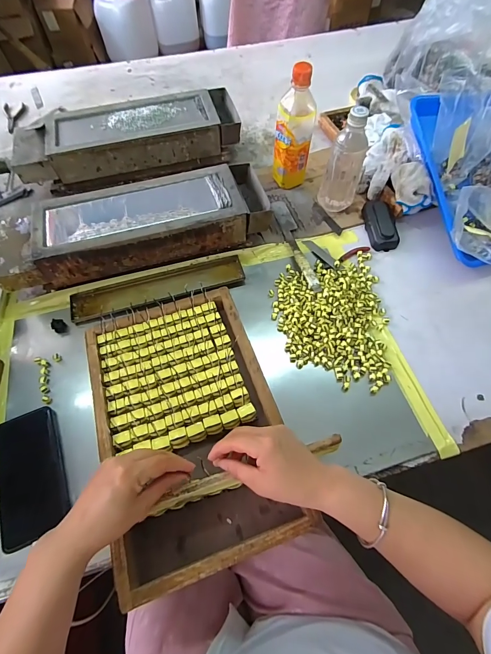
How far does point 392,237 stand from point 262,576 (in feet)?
1.897

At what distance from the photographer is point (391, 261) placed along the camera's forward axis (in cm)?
58.7

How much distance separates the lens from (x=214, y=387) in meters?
0.446

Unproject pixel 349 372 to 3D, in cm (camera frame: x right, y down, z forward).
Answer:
(15.8, 6.9, 48.1)

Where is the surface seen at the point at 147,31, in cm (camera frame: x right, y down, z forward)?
(-62.5, -187.9, 201.2)

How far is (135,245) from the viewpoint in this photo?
0.507m

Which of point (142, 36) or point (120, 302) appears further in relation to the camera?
point (142, 36)

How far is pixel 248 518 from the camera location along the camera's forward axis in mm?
392

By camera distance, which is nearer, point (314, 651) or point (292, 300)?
point (314, 651)

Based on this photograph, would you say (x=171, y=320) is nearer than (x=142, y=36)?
Yes

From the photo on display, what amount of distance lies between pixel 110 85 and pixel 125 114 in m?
0.331

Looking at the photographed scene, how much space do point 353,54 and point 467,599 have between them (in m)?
1.309

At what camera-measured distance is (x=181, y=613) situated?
0.392 meters

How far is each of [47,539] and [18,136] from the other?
72.3 cm

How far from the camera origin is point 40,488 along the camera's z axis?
408 mm

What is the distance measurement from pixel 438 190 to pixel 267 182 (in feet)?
1.095

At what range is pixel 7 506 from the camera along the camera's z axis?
396 mm

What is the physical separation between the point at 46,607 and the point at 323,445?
0.969 ft

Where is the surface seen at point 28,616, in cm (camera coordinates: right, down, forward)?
(-18.1, 24.1, 26.4)

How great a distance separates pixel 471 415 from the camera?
45.0cm

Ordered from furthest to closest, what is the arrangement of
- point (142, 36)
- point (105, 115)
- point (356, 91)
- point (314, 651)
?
point (142, 36), point (356, 91), point (105, 115), point (314, 651)

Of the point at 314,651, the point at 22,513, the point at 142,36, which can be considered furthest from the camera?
the point at 142,36

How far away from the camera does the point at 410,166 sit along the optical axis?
573 millimetres
